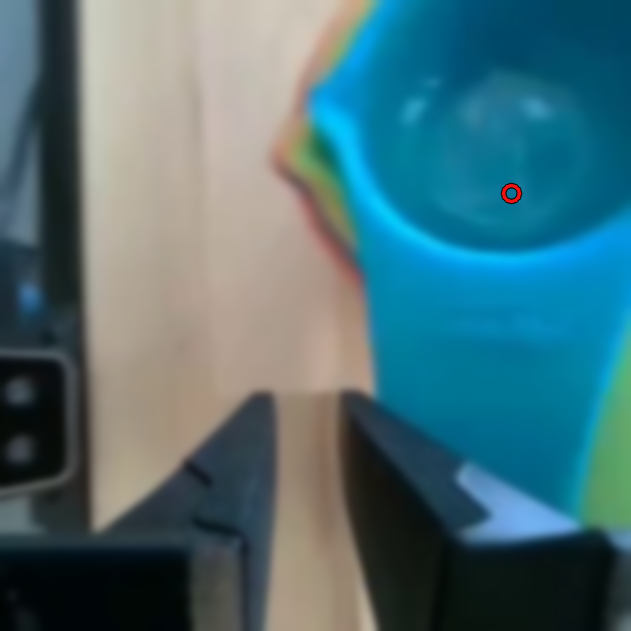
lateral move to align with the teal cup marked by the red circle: Right: 4 centimeters.
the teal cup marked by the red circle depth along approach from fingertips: 2 centimeters.
